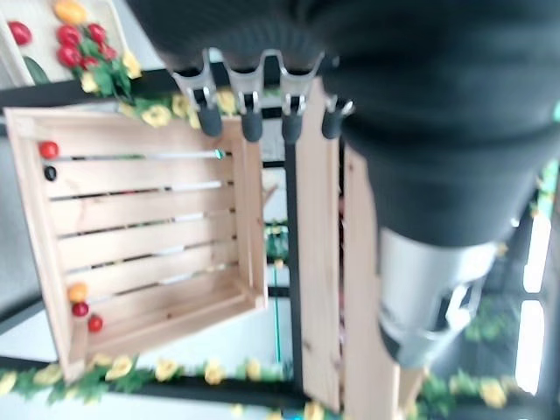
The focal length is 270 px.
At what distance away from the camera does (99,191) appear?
1.665 feet

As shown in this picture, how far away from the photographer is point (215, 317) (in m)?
0.593

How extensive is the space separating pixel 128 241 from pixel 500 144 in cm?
61.2

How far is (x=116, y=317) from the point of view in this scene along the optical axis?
569 millimetres

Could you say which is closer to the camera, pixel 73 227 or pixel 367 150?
pixel 367 150

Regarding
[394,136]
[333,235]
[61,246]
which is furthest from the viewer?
[61,246]

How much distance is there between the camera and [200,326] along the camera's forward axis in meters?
0.568

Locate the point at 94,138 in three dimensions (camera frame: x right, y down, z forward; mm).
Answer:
(-334, -153, 485)

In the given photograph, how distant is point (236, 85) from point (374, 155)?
0.312 feet

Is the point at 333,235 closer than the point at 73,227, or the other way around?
the point at 333,235

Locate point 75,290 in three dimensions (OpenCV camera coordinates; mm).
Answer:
(-389, 118, 514)

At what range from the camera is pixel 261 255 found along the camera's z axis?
0.616m

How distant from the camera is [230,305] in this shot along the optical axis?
0.625 m

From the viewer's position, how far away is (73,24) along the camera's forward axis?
0.671 meters

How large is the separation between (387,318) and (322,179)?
0.218m

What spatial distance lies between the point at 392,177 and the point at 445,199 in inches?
0.60

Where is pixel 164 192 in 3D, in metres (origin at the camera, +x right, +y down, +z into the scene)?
(-0.251, -0.070, 0.570)

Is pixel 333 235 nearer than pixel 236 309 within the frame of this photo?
Yes

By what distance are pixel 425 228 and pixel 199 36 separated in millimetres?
87

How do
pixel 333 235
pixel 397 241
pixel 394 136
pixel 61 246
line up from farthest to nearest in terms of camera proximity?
pixel 61 246 → pixel 333 235 → pixel 397 241 → pixel 394 136

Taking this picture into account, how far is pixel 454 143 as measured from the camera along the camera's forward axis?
0.206ft

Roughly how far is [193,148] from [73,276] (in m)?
0.332

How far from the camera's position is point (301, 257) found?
1.227 feet
